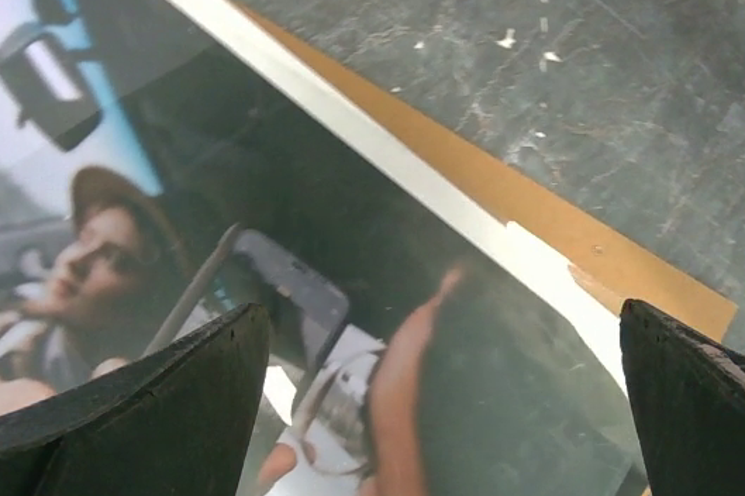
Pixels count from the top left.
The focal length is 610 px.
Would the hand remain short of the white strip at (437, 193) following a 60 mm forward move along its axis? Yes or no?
yes
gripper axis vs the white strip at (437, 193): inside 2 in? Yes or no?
no
